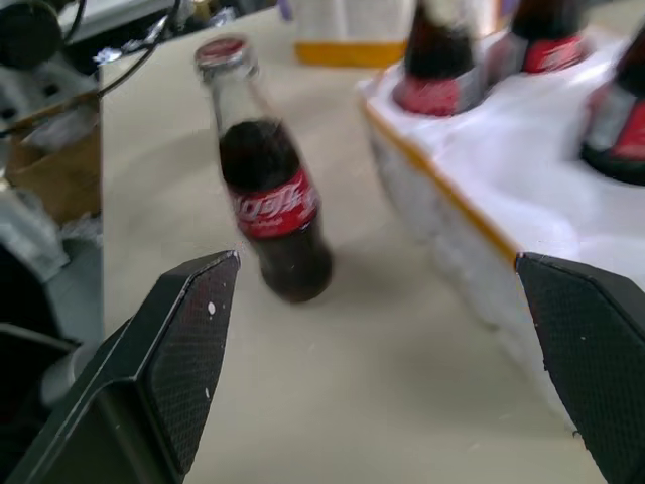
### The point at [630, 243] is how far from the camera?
0.155 metres.

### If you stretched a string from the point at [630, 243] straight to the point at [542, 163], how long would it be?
0.060 metres.

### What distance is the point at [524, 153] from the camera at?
0.205 metres.

